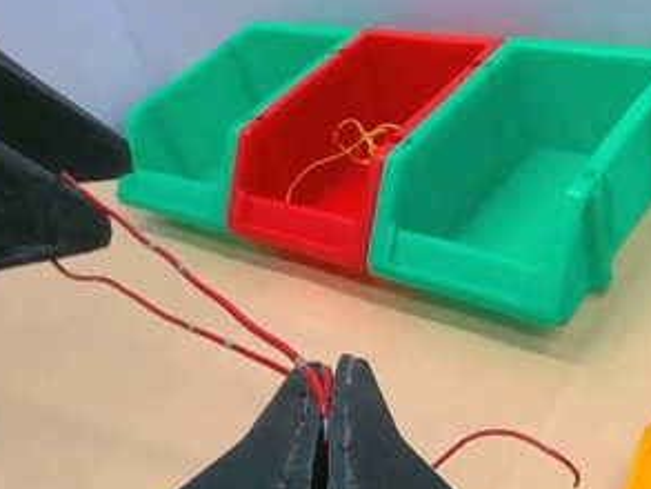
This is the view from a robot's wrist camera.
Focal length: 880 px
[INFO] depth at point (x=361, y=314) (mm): 519
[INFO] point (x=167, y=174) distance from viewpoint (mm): 674
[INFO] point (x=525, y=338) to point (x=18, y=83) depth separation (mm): 165
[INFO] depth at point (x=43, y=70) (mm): 810
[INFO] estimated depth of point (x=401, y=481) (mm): 91
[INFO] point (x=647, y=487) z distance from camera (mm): 327
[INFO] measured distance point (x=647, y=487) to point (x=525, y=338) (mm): 144
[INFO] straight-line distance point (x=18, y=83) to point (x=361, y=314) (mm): 270
